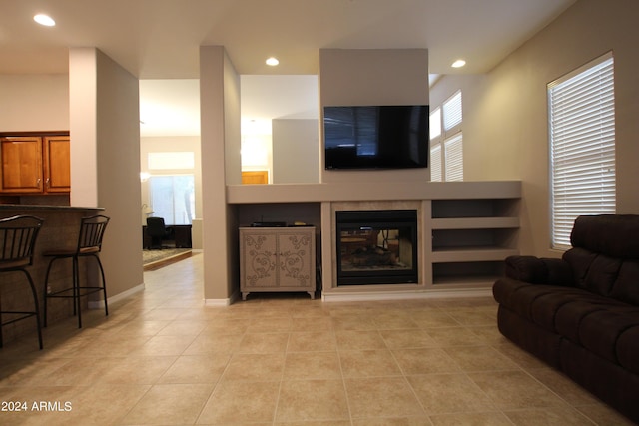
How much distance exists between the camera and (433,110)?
6.18 meters

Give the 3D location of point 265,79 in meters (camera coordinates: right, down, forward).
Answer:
(-0.88, -2.16, 5.09)

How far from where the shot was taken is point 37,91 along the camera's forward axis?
158 inches

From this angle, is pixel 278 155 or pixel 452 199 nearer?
pixel 452 199

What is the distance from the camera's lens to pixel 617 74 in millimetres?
2471

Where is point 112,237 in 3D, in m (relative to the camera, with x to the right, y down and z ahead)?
(-2.39, 0.29, 3.63)

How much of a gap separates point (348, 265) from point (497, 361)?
1798 mm

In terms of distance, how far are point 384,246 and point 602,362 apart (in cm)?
220

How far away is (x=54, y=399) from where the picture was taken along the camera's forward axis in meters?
1.72

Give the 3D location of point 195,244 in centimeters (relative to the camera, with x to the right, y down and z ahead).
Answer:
(-339, 87, 859)

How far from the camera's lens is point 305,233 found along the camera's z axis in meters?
3.56

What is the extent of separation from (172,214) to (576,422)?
9.72 meters

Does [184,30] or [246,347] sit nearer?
[246,347]

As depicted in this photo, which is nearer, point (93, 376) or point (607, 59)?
point (93, 376)

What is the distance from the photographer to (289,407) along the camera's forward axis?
1.62m

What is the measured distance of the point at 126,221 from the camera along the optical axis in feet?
12.7

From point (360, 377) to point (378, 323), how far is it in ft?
3.11

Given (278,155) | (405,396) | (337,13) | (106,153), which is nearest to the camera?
(405,396)

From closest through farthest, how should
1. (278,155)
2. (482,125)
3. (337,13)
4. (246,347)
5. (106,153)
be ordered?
(246,347), (337,13), (106,153), (482,125), (278,155)

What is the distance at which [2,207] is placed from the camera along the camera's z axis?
227 cm

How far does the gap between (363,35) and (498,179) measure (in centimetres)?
248

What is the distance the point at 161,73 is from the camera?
406 cm

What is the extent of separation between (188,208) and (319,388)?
28.0 ft
